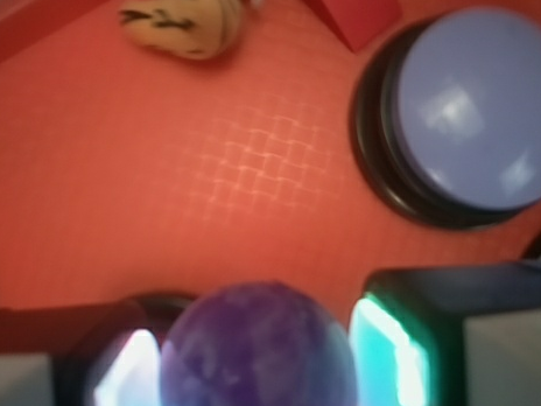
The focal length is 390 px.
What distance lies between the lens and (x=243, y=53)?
165mm

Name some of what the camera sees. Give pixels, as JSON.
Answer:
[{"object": "little dark purple ball", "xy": [257, 387]}]

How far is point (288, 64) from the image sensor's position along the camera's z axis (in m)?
0.165

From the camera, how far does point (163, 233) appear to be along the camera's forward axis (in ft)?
0.537

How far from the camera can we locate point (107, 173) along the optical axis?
6.45 inches

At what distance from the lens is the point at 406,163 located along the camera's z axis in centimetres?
13.8

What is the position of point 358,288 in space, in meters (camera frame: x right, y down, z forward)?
(0.037, 0.036, 0.165)

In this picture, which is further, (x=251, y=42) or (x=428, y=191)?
(x=251, y=42)

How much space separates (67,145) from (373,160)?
0.130 m

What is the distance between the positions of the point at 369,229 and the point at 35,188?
147 mm

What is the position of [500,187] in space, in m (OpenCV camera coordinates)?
(0.079, -0.005, 0.132)

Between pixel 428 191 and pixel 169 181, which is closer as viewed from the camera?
pixel 428 191

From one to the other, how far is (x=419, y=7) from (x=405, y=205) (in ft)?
0.298

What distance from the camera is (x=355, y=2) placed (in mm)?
158

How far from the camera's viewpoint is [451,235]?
0.165 metres

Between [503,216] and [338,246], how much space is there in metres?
0.064

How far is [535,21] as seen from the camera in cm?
16.8
